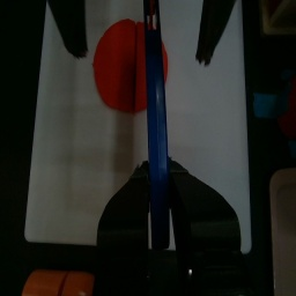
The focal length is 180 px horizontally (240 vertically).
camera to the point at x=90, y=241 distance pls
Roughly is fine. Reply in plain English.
The camera sees the point at x=90, y=241 at a depth of 21 centimeters.
